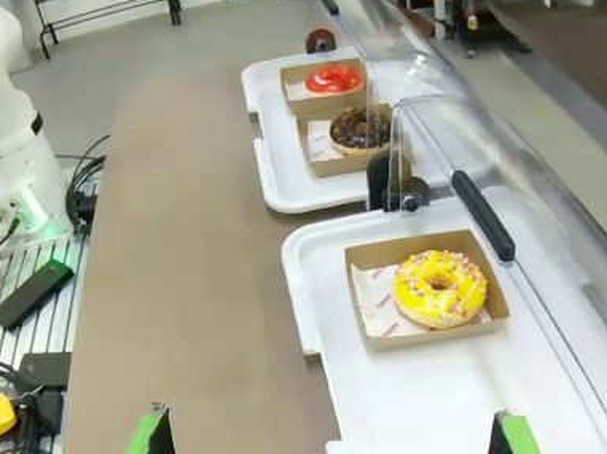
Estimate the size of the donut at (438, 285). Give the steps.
True size ≈ 9.2 cm
Edge pixels: (394, 289), (486, 289)
Size in the image = 486 - 394 = 92 px
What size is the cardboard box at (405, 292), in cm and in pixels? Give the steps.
True size ≈ 14.7 cm
Edge pixels: (354, 301), (495, 277)
Size in the image = √((495 - 354)² + (301 - 277)²) = 143 px
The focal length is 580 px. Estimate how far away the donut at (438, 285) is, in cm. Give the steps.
Distance from the camera = focal length · true size / size in the image = 580 · 9.2 / 92 = 58.0 cm
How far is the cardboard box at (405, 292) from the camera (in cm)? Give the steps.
Distance from the camera = focal length · true size / size in the image = 580 · 14.7 / 143 = 59.6 cm
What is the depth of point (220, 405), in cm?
53.7
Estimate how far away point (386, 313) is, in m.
0.577
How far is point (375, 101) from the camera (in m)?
0.868
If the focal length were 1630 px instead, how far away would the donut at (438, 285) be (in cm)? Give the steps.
Distance from the camera = focal length · true size / size in the image = 1630 · 9.2 / 92 = 163.0 cm
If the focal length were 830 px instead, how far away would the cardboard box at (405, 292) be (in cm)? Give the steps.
Distance from the camera = focal length · true size / size in the image = 830 · 14.7 / 143 = 85.3 cm
